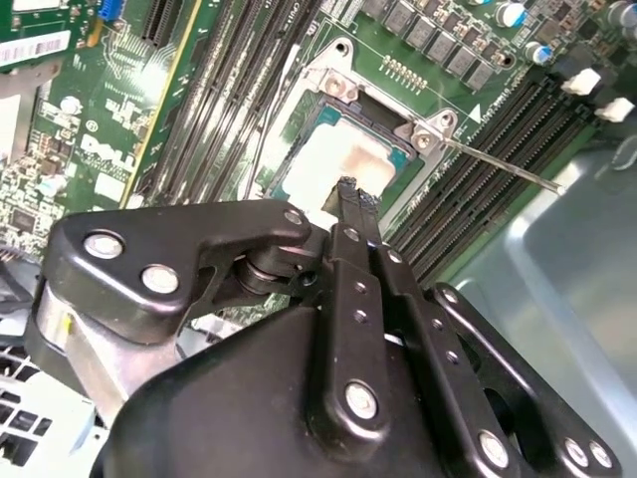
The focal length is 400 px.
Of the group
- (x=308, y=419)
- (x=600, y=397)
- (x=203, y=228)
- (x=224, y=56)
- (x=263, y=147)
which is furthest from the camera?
(x=263, y=147)

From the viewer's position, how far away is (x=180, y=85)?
15.3 centimetres

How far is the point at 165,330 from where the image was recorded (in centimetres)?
6.9

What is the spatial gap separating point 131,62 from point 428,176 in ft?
0.47

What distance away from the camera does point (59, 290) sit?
6.7cm

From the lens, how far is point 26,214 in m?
0.21

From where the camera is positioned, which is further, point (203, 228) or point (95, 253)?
point (203, 228)

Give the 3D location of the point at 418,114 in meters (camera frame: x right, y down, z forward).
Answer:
(0.045, -0.055, 0.176)

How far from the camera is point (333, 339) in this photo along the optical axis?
0.07 metres

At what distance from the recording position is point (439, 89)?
169 millimetres

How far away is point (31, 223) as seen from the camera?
0.21 m

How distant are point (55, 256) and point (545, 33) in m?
0.18

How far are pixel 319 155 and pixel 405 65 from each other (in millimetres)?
52

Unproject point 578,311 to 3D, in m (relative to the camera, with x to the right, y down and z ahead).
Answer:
(0.102, 0.029, 0.152)

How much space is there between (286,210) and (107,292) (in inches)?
2.31

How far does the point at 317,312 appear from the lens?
0.288 ft

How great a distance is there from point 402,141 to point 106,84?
13.4 centimetres

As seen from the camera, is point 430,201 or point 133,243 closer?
point 133,243

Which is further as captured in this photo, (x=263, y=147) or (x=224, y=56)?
(x=263, y=147)

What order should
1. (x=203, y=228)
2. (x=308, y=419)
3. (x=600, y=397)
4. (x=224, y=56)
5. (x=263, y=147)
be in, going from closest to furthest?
(x=308, y=419) → (x=203, y=228) → (x=600, y=397) → (x=224, y=56) → (x=263, y=147)

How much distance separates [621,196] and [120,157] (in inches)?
8.78

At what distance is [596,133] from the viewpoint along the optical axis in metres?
0.18

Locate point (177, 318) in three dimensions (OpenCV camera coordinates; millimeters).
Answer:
(-24, 14, 69)
